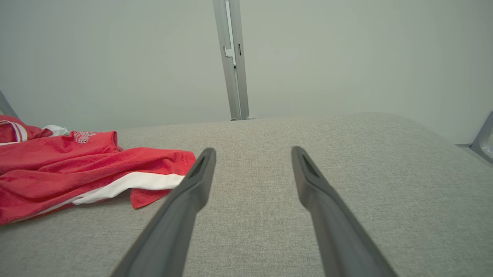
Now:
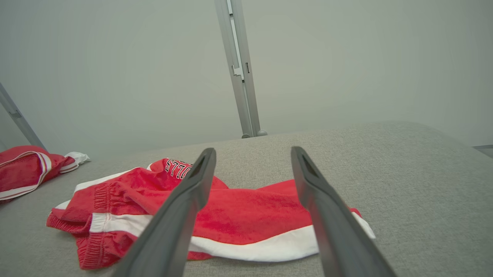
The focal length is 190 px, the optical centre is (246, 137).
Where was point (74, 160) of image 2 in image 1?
[52, 132]
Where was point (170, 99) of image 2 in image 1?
[157, 77]
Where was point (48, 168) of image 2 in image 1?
[24, 139]
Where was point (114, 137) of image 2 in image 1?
[96, 114]
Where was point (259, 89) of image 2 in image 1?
[250, 73]
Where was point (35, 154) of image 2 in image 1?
[10, 124]
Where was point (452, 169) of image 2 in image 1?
[429, 158]
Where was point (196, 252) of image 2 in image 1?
hidden
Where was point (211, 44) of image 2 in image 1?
[203, 21]
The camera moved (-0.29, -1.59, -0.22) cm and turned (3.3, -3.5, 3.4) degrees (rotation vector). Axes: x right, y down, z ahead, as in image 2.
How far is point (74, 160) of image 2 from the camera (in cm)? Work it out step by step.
Same point in image 1: (52, 132)
Lens distortion: too large to triangulate
Depth by eye ≈ 46.1 cm
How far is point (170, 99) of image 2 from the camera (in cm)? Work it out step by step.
Same point in image 1: (157, 77)
Lens distortion: small
With the camera's turn undone = (157, 77) rotated by (-3.3, 3.5, -3.4) degrees = (169, 95)
Shift in y = 95 - 99 = -4 px, too small to triangulate
Depth by eye ≈ 71.9 cm
